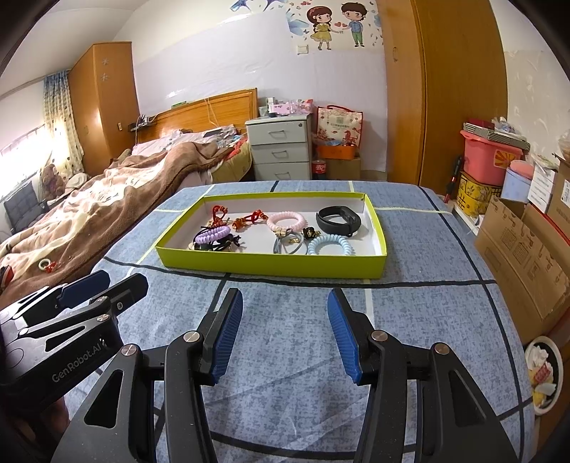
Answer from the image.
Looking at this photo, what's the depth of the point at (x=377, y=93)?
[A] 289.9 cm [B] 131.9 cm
B
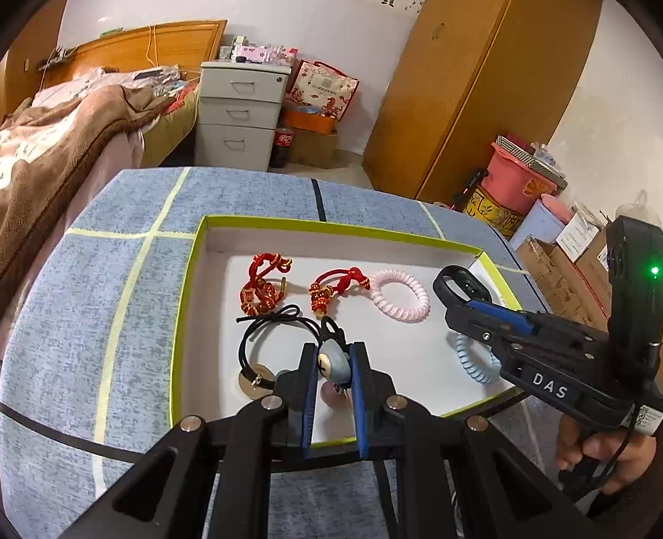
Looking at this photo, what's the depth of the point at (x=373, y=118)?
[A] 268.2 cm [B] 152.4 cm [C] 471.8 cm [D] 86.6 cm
B
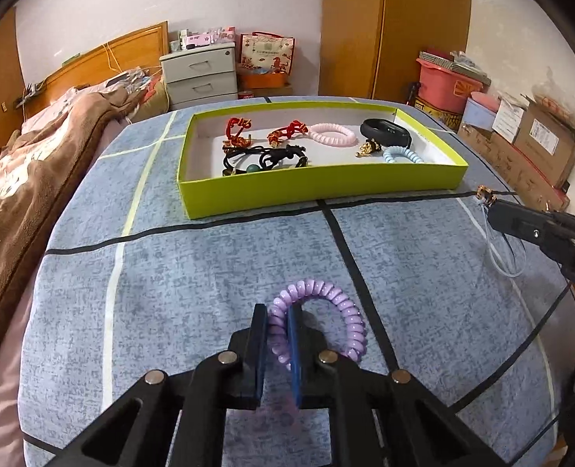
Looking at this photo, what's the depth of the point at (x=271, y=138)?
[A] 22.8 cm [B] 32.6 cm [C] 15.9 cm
A
